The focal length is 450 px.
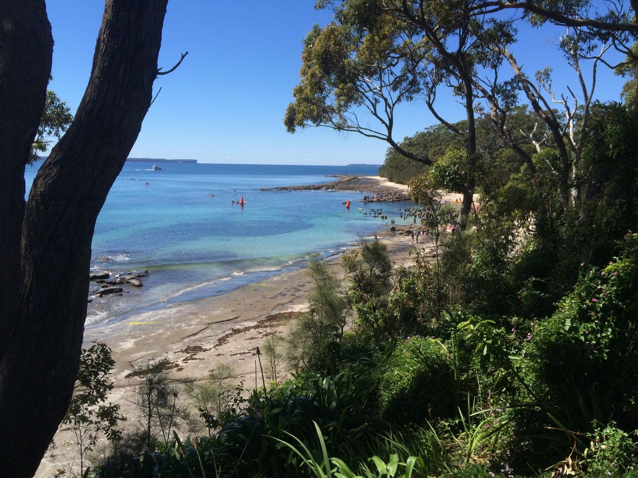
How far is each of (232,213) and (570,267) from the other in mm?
46862

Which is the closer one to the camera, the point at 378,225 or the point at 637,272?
the point at 637,272

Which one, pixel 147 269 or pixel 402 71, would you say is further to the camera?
pixel 147 269

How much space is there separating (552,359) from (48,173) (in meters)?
3.92

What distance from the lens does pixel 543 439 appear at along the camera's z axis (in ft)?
10.3

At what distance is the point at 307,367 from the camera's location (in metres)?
6.36

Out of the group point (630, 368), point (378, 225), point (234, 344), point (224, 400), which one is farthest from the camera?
point (378, 225)

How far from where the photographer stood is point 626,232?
442 centimetres

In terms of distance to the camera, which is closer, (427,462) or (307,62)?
(427,462)

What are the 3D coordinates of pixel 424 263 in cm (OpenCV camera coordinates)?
(212, 49, 902)

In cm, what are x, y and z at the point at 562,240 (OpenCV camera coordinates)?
(329, 2, 604)

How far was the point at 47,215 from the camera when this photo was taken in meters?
3.29

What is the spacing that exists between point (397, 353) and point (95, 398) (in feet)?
10.4

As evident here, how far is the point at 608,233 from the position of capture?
14.9 feet

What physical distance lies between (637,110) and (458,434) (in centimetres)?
515

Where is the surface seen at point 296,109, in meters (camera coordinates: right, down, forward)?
(-0.82, -4.69, 16.19)

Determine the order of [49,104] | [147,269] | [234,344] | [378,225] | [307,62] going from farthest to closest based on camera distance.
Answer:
[378,225] > [147,269] > [307,62] > [234,344] > [49,104]

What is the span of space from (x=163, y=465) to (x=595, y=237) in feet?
15.0

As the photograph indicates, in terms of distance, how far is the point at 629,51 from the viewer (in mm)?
10703

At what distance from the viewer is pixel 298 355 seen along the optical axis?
7258mm

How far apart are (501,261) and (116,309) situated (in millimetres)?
13961

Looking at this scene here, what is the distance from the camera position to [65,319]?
340cm

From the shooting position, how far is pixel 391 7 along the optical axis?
1149 cm
